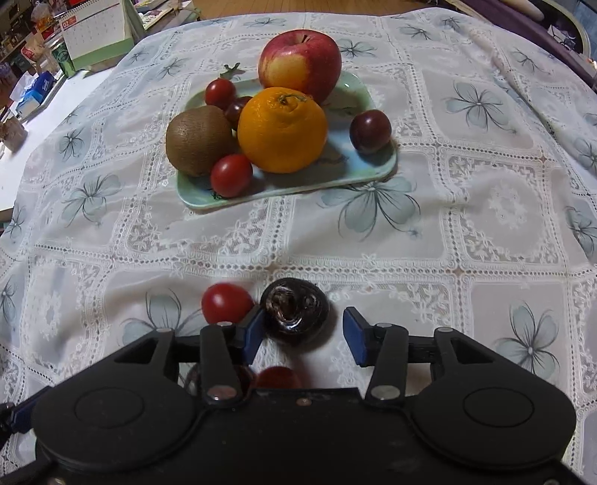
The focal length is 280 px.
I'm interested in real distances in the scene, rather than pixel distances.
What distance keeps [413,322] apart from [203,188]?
0.190 m

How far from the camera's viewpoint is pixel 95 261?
0.184 m

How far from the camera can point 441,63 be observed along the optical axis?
0.928ft

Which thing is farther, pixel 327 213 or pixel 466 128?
pixel 466 128

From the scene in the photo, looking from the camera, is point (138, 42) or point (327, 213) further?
point (138, 42)

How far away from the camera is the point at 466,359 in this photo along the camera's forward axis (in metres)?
0.072

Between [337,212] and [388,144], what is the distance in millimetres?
88

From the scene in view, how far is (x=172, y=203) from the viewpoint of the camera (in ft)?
0.705

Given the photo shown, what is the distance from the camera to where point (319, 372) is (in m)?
0.163

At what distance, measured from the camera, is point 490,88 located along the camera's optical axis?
239 mm

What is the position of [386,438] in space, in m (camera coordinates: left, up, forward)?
(-0.016, -0.037, 0.043)

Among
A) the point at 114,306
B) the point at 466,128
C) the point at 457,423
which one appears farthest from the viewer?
the point at 466,128

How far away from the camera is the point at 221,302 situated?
159 mm

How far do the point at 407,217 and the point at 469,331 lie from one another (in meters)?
0.096

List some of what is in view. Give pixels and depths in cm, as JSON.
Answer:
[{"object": "apple", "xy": [300, 63], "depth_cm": 18.9}, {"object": "cherry tomato", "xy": [225, 302], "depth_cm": 15.8}, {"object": "pale green tray", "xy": [377, 170], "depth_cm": 22.5}, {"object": "kiwi", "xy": [197, 140], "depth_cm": 19.4}, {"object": "dark cherry", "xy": [294, 311], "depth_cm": 14.7}]

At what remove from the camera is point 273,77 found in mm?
201

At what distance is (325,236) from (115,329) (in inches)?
6.80

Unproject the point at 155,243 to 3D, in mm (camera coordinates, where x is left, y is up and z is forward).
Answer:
(118, 1, 196)
